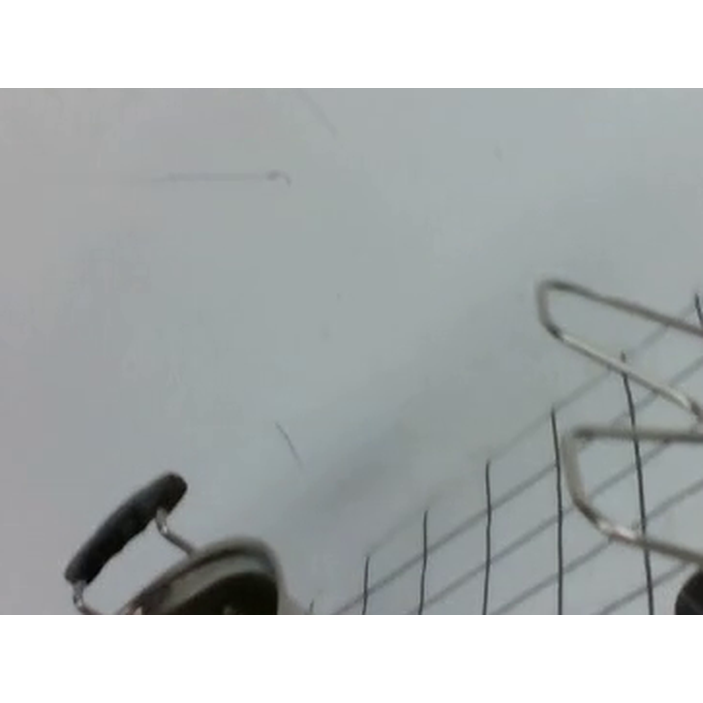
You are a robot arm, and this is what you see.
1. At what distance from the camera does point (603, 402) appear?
I'd say 24.3 inches.
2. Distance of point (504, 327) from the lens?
About 23.8 inches from the camera.
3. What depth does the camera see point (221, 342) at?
Roughly 24.3 inches.
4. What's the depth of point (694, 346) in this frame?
It's about 23.0 inches away.
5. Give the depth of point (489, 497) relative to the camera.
25.3 inches from the camera.
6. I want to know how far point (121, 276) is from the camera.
It's 23.6 inches away.
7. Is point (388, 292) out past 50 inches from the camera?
No.
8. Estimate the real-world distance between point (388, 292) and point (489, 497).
Straight line: 5.2 inches.
